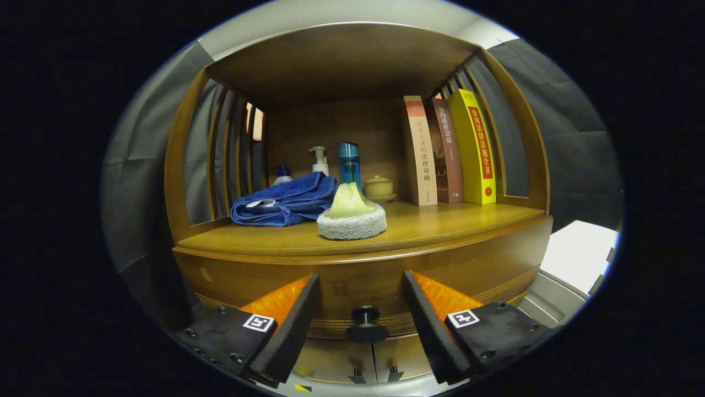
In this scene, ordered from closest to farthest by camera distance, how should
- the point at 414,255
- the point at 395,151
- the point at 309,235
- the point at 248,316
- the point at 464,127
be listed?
1. the point at 248,316
2. the point at 414,255
3. the point at 309,235
4. the point at 464,127
5. the point at 395,151

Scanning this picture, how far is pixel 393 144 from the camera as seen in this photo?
56.3cm

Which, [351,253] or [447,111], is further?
[447,111]

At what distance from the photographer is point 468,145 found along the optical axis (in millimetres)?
322

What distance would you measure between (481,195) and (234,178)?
574mm

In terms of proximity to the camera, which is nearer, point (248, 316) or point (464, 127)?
point (248, 316)

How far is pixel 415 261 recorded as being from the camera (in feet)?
0.523

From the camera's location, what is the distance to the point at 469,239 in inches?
6.60

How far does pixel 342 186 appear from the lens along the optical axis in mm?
251

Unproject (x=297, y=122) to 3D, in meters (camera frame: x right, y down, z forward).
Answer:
(-0.212, -0.338, 0.552)

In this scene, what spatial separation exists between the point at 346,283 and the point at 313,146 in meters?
0.529

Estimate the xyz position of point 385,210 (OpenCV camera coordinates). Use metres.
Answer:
(0.060, 0.011, 0.379)

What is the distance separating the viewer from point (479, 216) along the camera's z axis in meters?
0.220

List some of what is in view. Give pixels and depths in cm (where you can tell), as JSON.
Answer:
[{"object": "pale yellow handle", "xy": [349, 200], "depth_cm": 22.5}, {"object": "wooden countertop", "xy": [440, 223], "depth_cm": 22.3}, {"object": "small round dark knob", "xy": [365, 324]}]

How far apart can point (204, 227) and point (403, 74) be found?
2.171 feet

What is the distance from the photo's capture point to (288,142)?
1.841 ft

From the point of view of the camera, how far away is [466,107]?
0.285 meters

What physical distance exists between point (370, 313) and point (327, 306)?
47 mm
